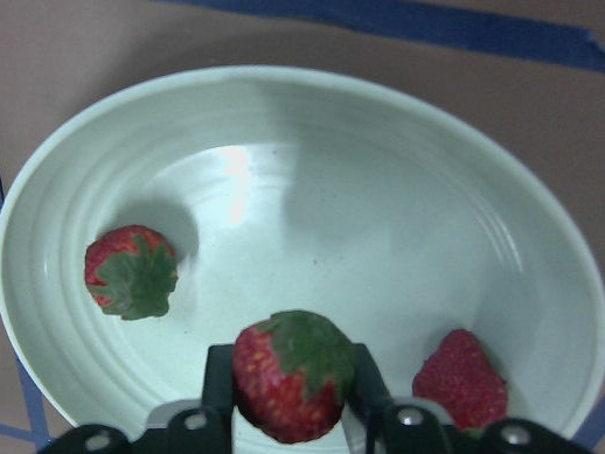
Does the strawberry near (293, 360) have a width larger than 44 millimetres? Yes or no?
no
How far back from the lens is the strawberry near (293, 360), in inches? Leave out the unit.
5.0
